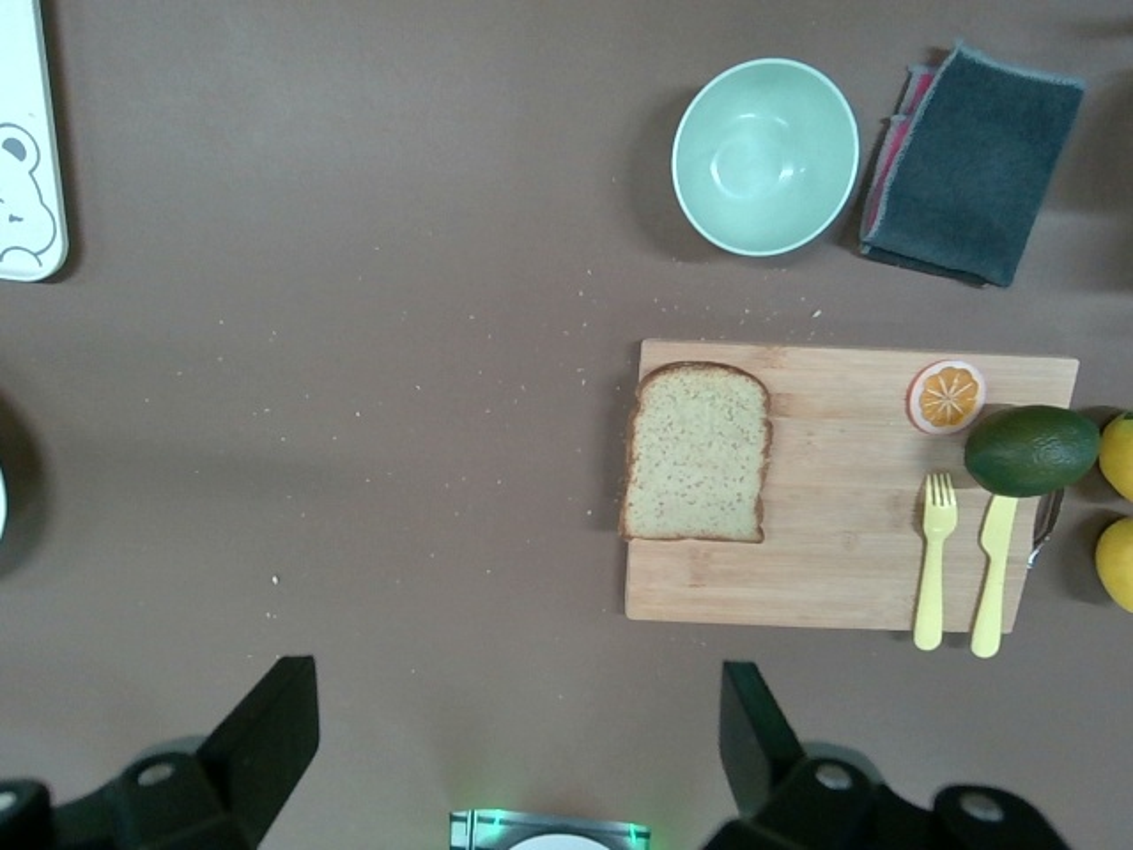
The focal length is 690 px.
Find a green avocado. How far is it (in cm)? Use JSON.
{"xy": [1029, 450], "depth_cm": 47.2}
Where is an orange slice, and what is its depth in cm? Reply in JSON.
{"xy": [949, 390], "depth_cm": 51.5}
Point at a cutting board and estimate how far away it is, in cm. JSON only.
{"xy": [836, 565], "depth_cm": 56.2}
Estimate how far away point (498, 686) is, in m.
0.622
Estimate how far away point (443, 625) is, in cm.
60.6
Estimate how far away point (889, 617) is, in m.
0.574
